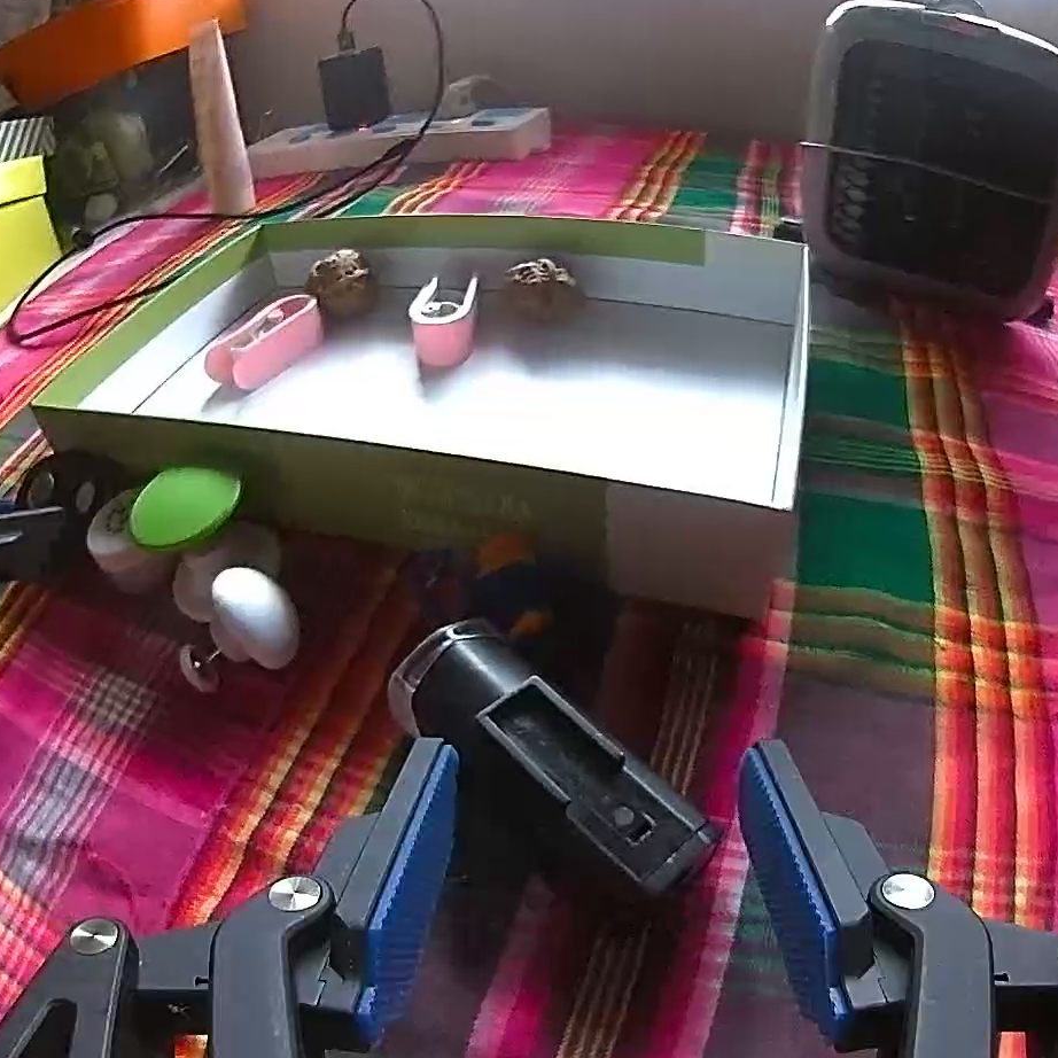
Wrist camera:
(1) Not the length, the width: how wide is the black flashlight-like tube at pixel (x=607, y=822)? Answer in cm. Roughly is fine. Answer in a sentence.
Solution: The black flashlight-like tube at pixel (x=607, y=822) is approximately 2cm in width.
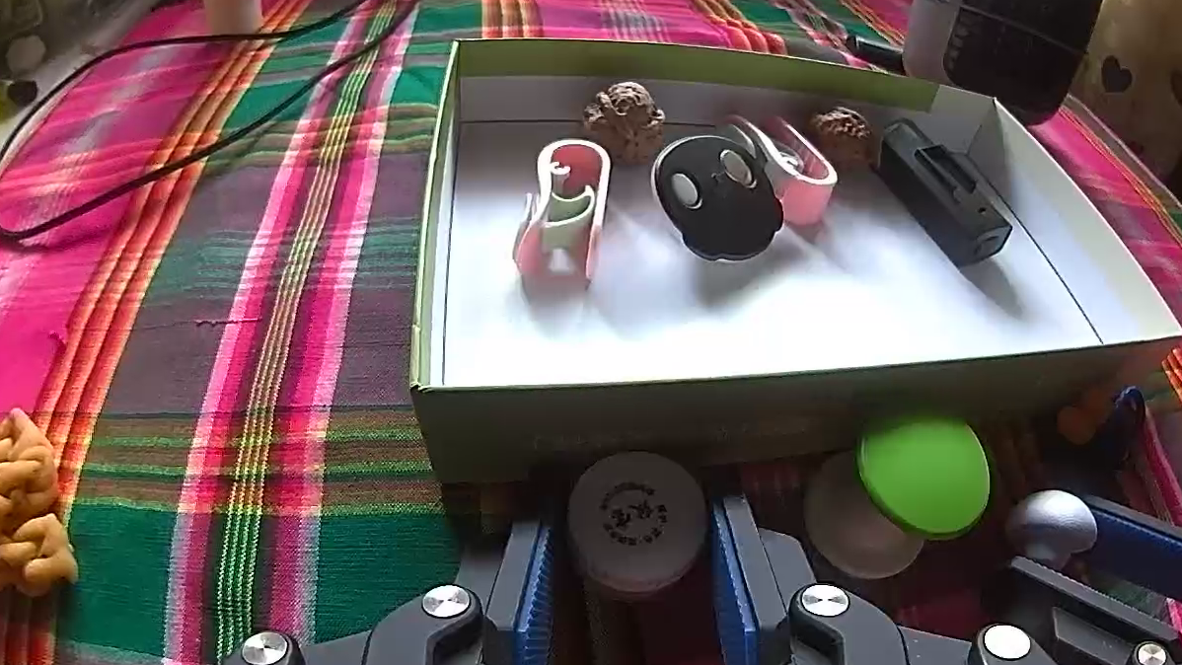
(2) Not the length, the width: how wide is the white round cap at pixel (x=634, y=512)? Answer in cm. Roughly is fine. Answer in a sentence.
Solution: The white round cap at pixel (x=634, y=512) is approximately 3cm in width.
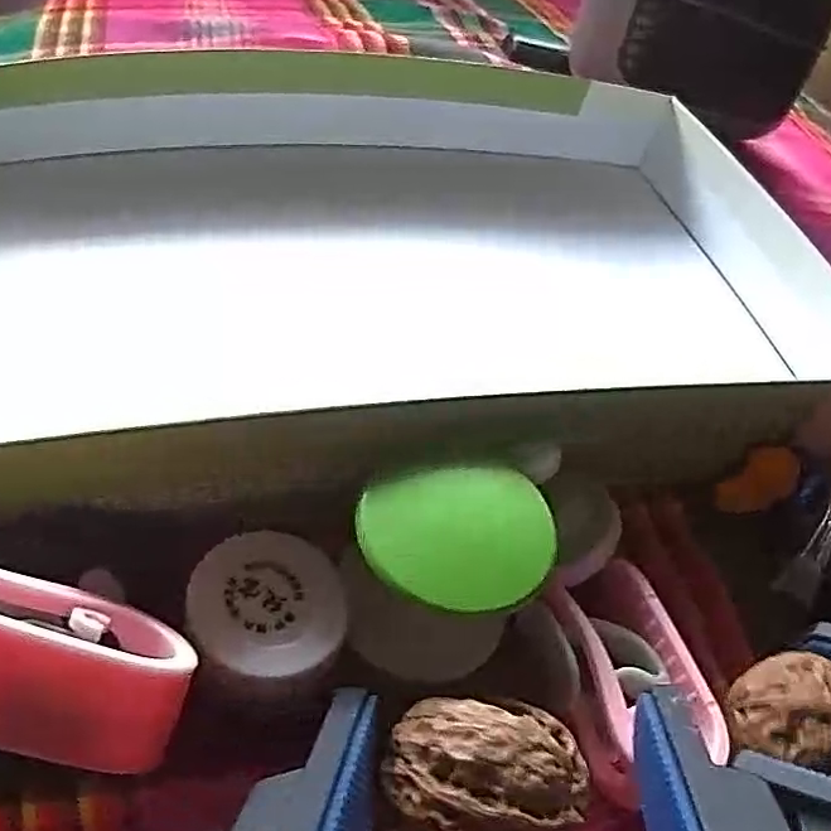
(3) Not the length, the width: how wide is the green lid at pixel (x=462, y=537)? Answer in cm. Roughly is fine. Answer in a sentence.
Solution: The green lid at pixel (x=462, y=537) is approximately 3cm in width.
